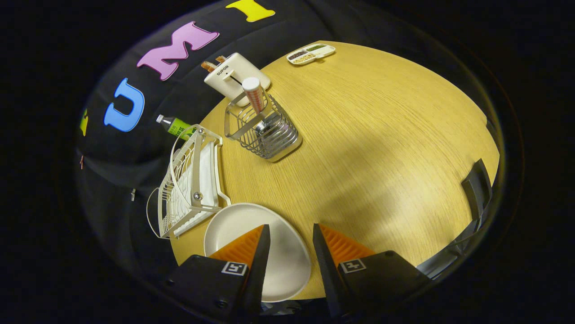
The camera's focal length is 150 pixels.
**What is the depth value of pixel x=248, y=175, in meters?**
0.270 m

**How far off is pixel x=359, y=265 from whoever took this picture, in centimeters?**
6.1 cm

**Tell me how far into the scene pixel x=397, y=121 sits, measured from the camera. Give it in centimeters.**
15.0 cm

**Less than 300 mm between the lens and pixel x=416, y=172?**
yes

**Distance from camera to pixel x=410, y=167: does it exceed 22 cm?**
no

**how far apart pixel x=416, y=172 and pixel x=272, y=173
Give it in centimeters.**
20.8 cm

